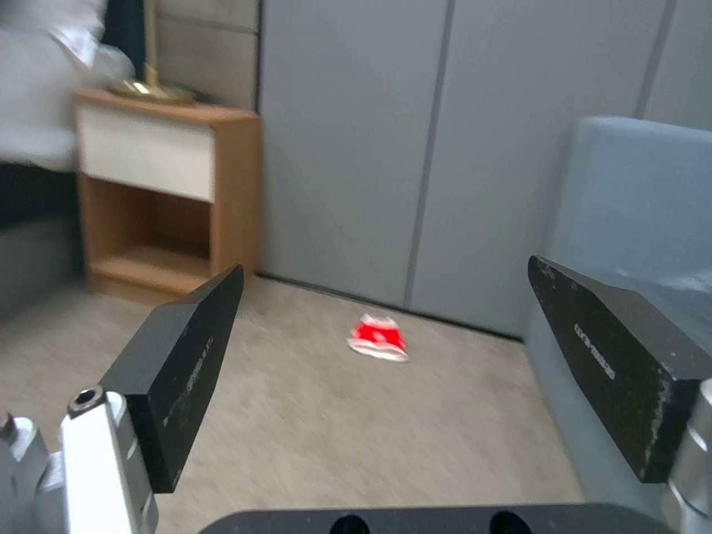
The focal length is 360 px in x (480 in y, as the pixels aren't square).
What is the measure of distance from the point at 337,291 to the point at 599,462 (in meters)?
0.787

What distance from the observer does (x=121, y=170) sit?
89.5 centimetres

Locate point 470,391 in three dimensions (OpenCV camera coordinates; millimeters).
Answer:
(291, 233, 909)

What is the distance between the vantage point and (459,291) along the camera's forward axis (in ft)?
3.744

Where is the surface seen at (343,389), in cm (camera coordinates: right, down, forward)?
(-2.9, 21.1, 84.0)

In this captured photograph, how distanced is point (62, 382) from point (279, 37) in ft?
2.645

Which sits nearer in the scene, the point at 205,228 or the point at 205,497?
the point at 205,497

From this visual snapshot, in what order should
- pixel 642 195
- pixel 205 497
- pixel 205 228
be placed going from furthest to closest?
pixel 205 228
pixel 642 195
pixel 205 497

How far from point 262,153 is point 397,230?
0.462 m

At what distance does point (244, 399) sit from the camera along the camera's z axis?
30.20 inches

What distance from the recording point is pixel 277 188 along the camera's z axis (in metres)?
1.156

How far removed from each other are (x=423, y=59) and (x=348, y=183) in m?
0.343

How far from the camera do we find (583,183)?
2.905 ft

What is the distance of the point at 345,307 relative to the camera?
1.157 metres

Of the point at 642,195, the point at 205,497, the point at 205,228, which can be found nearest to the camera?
the point at 205,497

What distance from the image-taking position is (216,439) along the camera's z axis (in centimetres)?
67.6

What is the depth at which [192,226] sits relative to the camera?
46.87 inches

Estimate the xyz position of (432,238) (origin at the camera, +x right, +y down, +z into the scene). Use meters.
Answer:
(0.235, -0.071, 1.111)

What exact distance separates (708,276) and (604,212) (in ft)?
0.836

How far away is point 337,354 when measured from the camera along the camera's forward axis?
0.951 meters

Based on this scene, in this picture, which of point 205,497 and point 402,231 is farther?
point 402,231

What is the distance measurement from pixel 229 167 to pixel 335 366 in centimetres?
46.8

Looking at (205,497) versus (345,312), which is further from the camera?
(345,312)
